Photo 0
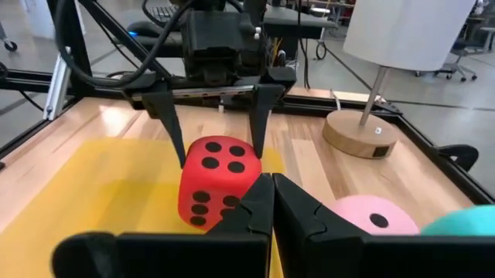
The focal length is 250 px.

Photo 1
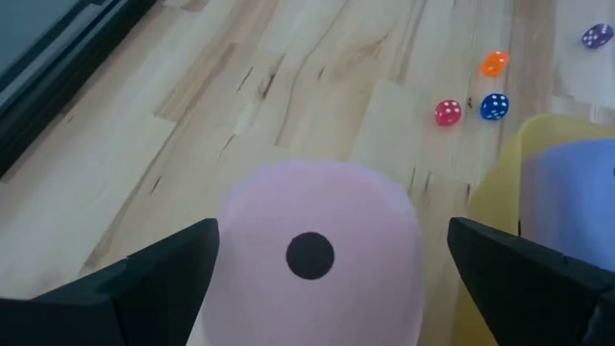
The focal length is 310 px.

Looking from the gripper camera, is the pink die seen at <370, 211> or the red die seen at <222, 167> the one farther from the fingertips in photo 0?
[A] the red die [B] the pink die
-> B
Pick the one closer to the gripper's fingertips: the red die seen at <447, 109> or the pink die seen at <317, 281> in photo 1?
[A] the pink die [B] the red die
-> A
